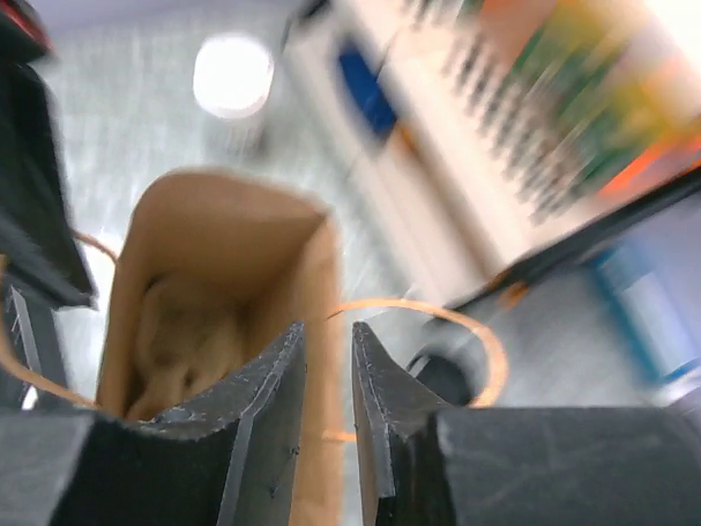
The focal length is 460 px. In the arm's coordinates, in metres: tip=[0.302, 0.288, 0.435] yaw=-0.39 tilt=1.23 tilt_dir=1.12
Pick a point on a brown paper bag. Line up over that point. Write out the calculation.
Brown paper bag: at (258, 242)
Spot straight below the gripper: (286, 409)
Gap right in the picture ~ -0.035 m
Gap up in the picture ~ 0.111 m
Picture right, in the arm's axes = (cos(yaw), sin(yaw)) = (cos(-0.39), sin(-0.39)) = (0.925, -0.380)
Picture up, in the arm's axes = (-sin(yaw), cos(yaw)) = (0.380, 0.925)
Move = gap right * picture right + gap up * picture up = -0.035 * (0.925, -0.380) + 0.111 * (0.380, 0.925) = (0.010, 0.116) m
Goal = tip + move = (0.302, 0.288) + (0.010, 0.116) = (0.312, 0.404) m
Length of the move = sqrt(0.010**2 + 0.116**2) = 0.116 m
Lined up before the move (within 0.02 m)? 0.116 >= 0.02, so no
